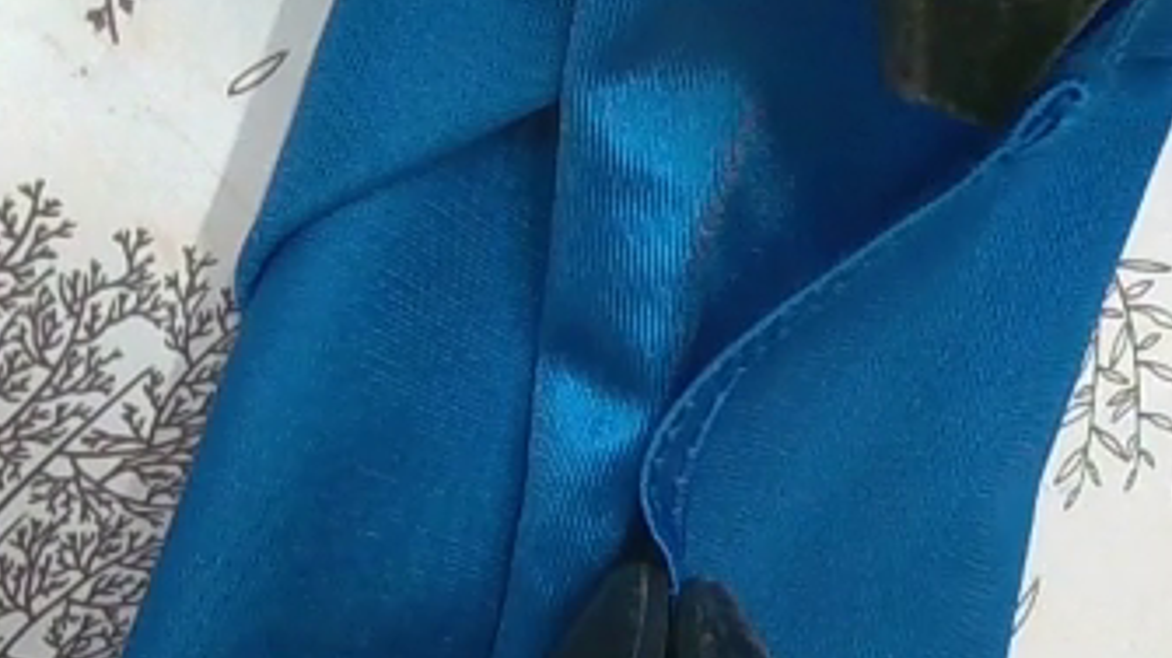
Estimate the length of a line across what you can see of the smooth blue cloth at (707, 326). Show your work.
Actual span ≈ 9.2 cm
Opposite edges: (270, 187), (1050, 435)
Apparent span = √((1050 - 270)² + (435 - 187)²) = 818 px
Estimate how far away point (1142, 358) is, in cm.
18.5
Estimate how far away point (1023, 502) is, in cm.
16.4
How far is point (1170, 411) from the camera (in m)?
0.188
